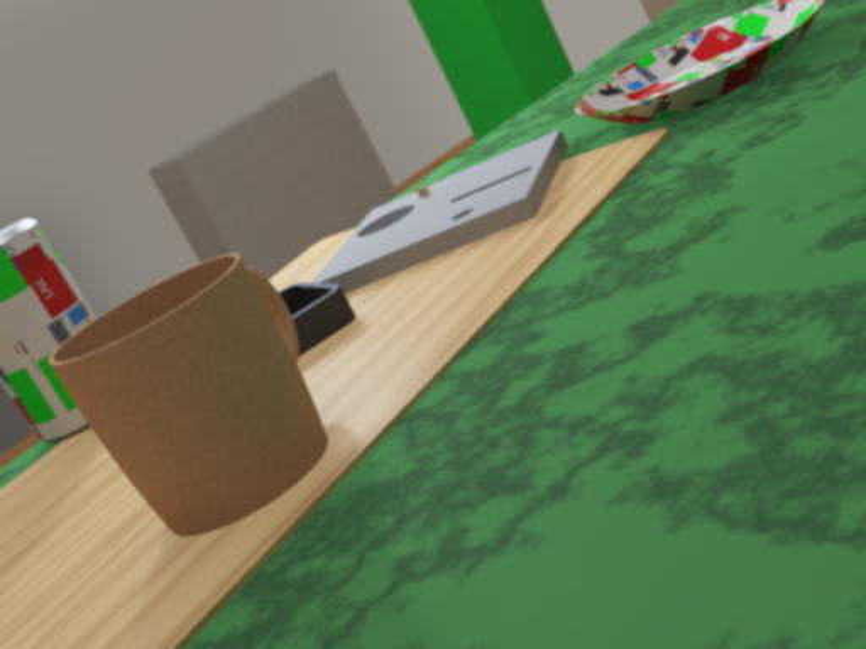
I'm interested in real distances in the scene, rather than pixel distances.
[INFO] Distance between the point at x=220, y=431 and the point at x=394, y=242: 11.2 inches
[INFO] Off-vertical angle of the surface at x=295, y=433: 6 deg
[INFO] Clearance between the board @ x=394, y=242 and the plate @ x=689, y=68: 0.6 inches
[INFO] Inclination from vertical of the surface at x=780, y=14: 51 deg
